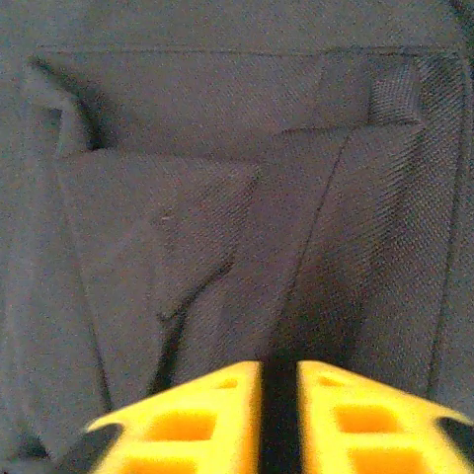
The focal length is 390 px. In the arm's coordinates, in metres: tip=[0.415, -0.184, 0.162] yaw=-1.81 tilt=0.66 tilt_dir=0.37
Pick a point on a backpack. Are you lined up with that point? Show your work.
Backpack: pixel (253, 197)
Spot straight below the gripper: (280, 378)
Offset right in the image ≈ -0.008 m
Offset up in the image ≈ 0.045 m
Image right, in the arm's axes = (cos(yaw), sin(yaw)) = (cos(-1.81), sin(-1.81)) = (-0.237, -0.972)
Image up, in the arm's axes = (-sin(yaw), cos(yaw)) = (0.972, -0.237)
Move = offset right × image right + offset up × image up = -0.008 × (-0.237, -0.972) + 0.045 × (0.972, -0.237) = (0.046, -0.003) m
Target = tip + move = (0.415, -0.184) + (0.046, -0.003) = (0.461, -0.187) m
Length of the move = √(0.046² + (-0.003)²) = 0.046 m
Lined up (within 0.02 m)? 0.046 ≥ 0.02, so no
